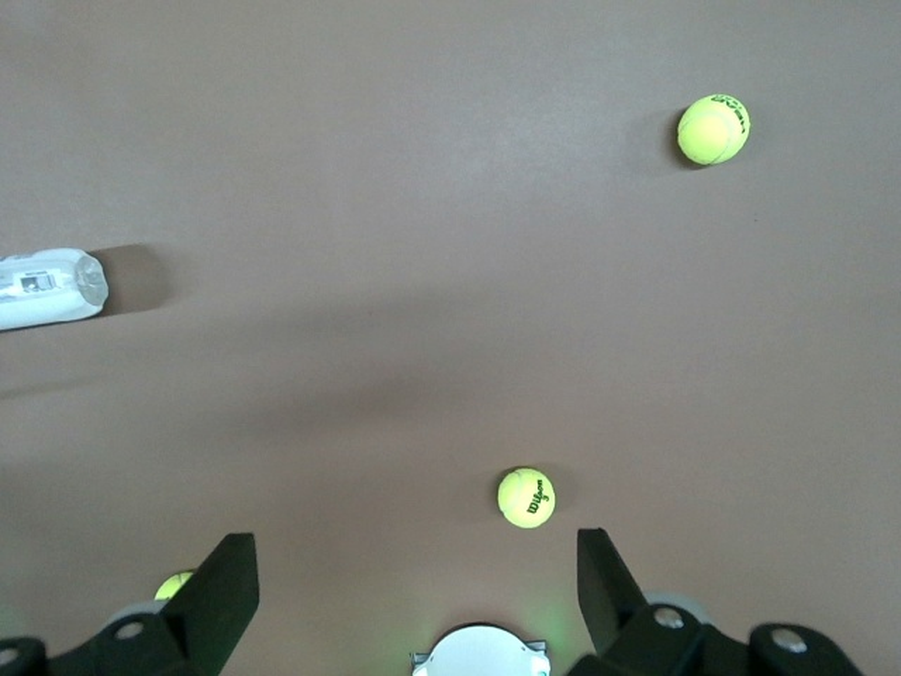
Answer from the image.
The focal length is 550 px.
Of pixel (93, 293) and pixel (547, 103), pixel (547, 103) is lower.
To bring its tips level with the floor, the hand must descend 48 cm.
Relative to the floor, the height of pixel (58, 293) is 8 cm.
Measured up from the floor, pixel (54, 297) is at 8 cm.
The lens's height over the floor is 62 cm.
